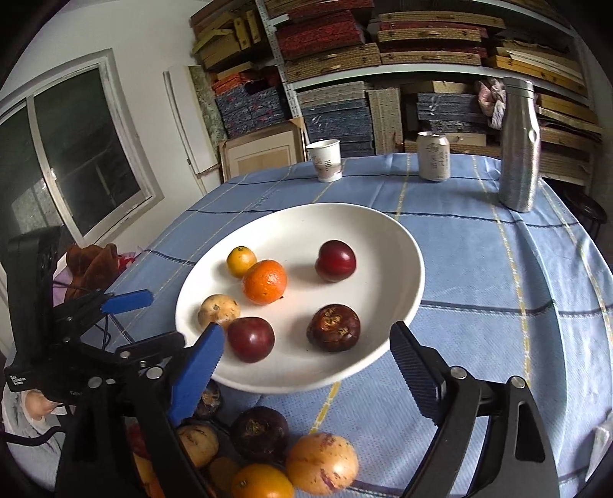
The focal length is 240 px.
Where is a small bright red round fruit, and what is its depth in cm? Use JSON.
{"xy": [335, 263], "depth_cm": 21.9}
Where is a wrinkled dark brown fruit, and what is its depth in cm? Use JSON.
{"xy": [333, 329], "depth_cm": 16.9}
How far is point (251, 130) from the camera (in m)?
1.433
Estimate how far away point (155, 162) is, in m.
1.119
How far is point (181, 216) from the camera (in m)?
0.550
